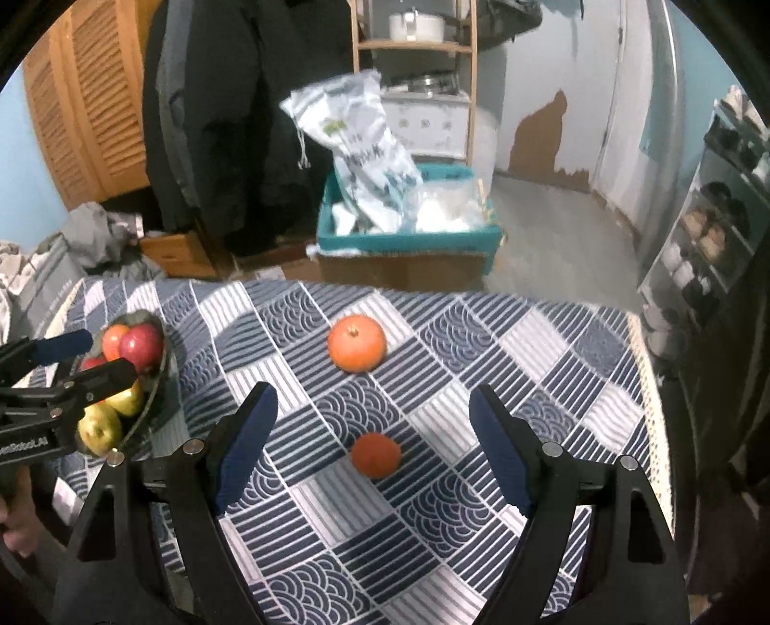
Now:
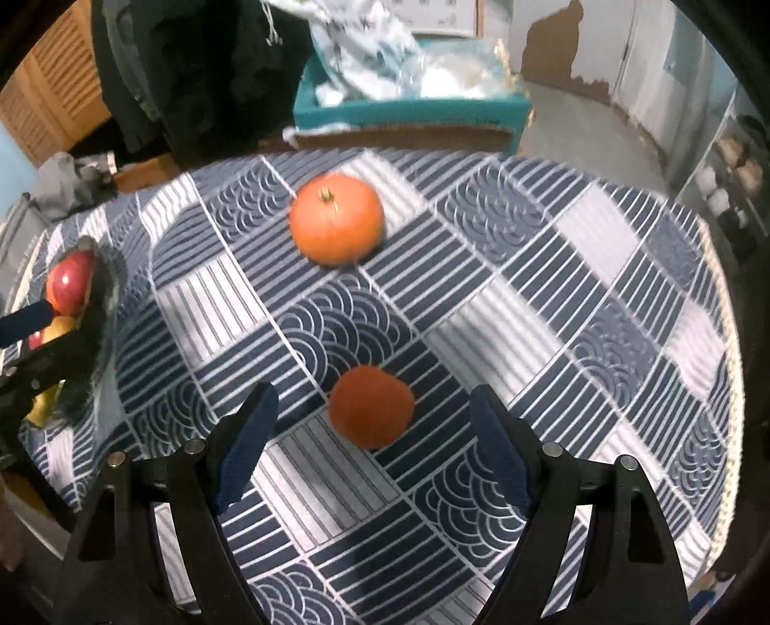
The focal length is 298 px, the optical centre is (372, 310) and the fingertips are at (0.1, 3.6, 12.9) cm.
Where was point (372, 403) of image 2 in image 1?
[377, 452]
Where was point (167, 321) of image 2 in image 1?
[235, 395]
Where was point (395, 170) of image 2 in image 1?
[394, 308]
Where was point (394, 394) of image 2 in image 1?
[390, 448]
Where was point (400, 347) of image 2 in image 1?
[393, 423]
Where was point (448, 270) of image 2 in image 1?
[425, 376]
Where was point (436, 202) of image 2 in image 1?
[419, 331]
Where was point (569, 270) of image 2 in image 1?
[507, 373]
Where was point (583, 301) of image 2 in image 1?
[516, 393]
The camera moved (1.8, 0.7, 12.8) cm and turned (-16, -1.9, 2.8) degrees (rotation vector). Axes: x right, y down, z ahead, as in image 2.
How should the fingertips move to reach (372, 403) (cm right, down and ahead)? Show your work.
Match in image 1: (377, 452)
Lens distortion: too large to triangulate
Estimated depth: about 14.1 cm
Right of the camera = (x - centre x) * depth / focal length = (372 - 372) * 14.1 / 298 = 0.0 cm
Down from the camera = (y - centre y) * depth / focal length = (403 - 310) * 14.1 / 298 = 4.4 cm
From the fingertips = (right, down, depth) - fingertips = (0.0, 4.4, 14.1) - (0.1, 3.6, 12.9) = (-0.1, 0.8, 1.2) cm
If I closed now, would that point be between the fingertips? maybe
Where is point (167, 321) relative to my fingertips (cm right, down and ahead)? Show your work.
Match in image 1: (235, 395)
Lens distortion: too large to triangulate
Estimated depth: about 19.2 cm
Right of the camera: about -16.0 cm
Down from the camera: about 0.8 cm
From the fingertips = (right, down, depth) - fingertips = (-16.0, 0.8, 19.2) - (0.1, 3.6, 12.9) = (-16.1, -2.8, 6.3) cm
If I closed now, would that point be between the fingertips? no
